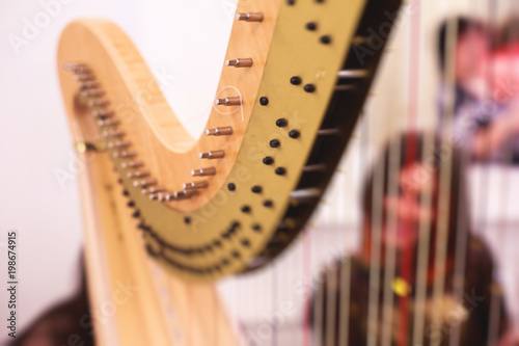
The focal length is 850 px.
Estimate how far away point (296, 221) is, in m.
1.119
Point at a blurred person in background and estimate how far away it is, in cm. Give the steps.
Location: (407, 268)
Endpoints: (413, 343), (417, 135)
Size in the image = √((417 - 413)² + (343 - 135)²) = 208 px
Real size ≈ 55.0 cm
Distance = focal length · real size / size in the image = 850 · 55.0 / 208 = 224.8 cm
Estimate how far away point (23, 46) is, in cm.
196.1
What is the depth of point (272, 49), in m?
0.891
